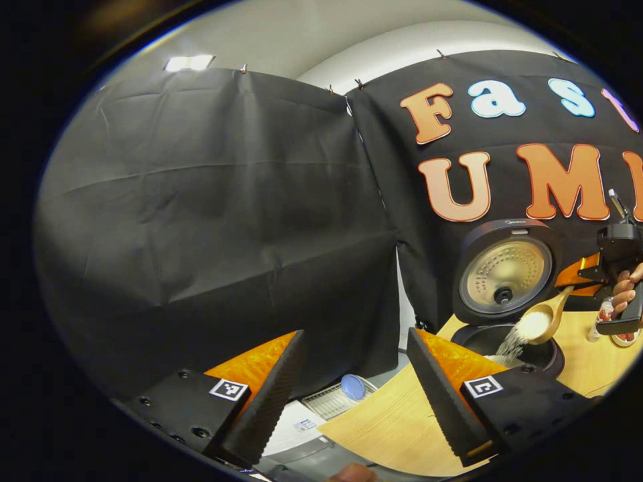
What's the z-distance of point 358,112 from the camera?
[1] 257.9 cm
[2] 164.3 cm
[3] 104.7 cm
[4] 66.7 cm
3
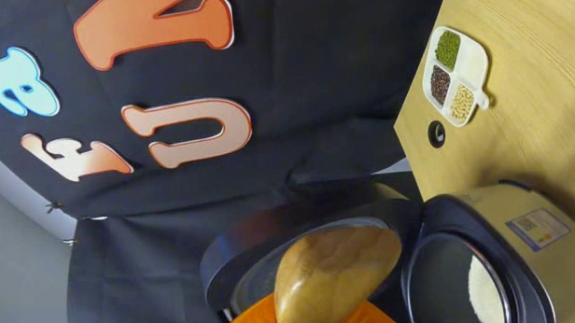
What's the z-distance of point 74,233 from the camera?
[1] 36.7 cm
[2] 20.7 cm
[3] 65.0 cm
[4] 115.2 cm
4
